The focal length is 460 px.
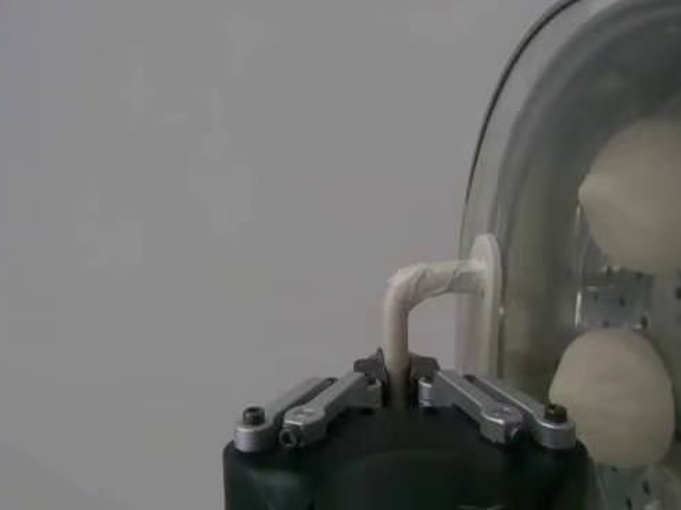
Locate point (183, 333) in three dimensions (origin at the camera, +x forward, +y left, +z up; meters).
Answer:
(0.492, 0.165, -0.083)

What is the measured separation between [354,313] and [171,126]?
28.5 cm

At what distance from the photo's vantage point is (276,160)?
0.510 m

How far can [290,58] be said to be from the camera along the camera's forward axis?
520 mm

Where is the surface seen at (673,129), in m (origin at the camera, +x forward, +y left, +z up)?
(0.211, -0.162, 0.061)

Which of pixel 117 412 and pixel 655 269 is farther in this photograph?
pixel 117 412

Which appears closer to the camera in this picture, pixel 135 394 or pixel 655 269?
pixel 655 269

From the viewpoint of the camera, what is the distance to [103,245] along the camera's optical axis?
1.615 feet

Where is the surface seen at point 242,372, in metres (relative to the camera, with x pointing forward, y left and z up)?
(0.493, 0.104, -0.125)

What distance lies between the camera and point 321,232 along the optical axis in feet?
1.658

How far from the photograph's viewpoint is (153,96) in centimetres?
50.7

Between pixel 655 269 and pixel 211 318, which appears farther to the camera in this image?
pixel 211 318

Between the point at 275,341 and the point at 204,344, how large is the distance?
0.074 m

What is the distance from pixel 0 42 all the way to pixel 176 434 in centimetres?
45.3

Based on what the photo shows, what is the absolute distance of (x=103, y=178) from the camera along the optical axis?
497 millimetres

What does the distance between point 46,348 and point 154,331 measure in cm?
10.8

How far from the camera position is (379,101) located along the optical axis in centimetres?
51.8

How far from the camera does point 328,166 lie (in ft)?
1.675

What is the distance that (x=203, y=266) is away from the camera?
0.497m

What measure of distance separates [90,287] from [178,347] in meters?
0.109

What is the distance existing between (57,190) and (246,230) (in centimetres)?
19.9
